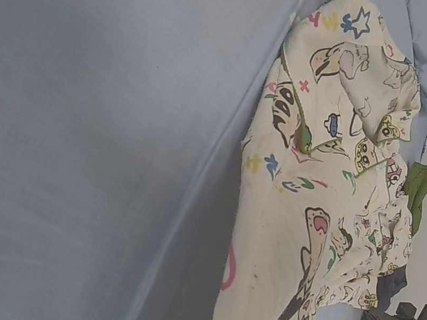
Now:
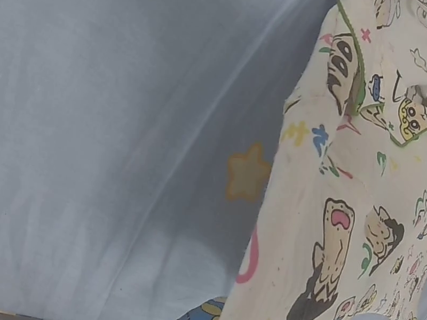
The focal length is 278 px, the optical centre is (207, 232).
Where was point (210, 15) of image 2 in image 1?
[89, 264]
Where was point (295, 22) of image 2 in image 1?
[194, 221]
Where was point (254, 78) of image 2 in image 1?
[154, 303]
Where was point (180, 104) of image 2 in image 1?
out of view
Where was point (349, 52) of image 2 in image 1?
moved
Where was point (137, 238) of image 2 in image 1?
out of view
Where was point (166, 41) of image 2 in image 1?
[43, 316]
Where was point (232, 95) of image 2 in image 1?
out of view
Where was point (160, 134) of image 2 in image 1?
out of view
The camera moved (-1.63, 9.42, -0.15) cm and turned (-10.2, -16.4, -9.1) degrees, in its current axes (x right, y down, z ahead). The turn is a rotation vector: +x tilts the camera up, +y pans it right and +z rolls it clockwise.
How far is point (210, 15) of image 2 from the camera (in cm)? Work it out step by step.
Same point in image 1: (89, 264)
Lens distortion: too large to triangulate
Depth ≈ 11.4 cm
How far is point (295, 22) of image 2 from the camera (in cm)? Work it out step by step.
Same point in image 1: (194, 221)
Lens distortion: too large to triangulate
Depth ≈ 13.3 cm
